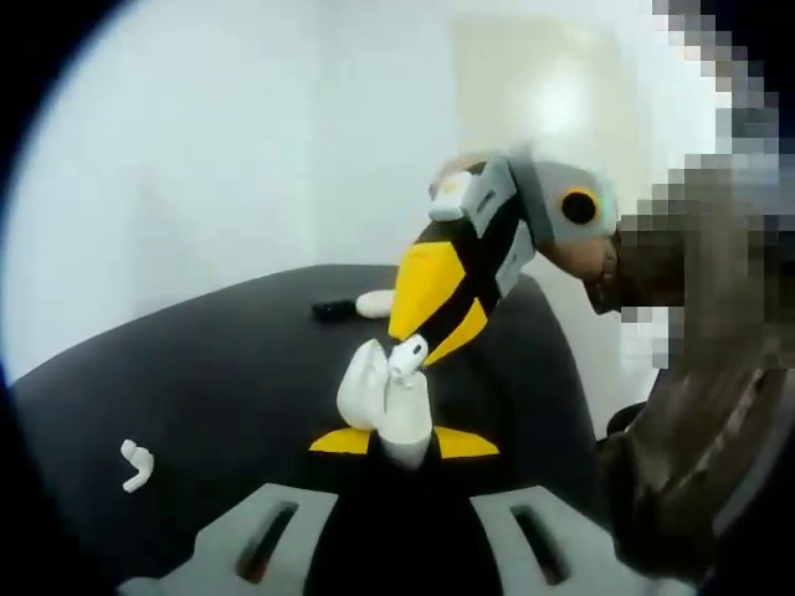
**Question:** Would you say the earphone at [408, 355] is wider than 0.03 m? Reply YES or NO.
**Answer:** NO

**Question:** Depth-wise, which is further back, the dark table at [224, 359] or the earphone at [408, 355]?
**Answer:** the dark table

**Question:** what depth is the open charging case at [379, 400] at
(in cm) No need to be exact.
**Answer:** roughly 10 cm

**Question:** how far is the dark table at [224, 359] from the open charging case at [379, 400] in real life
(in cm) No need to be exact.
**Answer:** roughly 20 cm

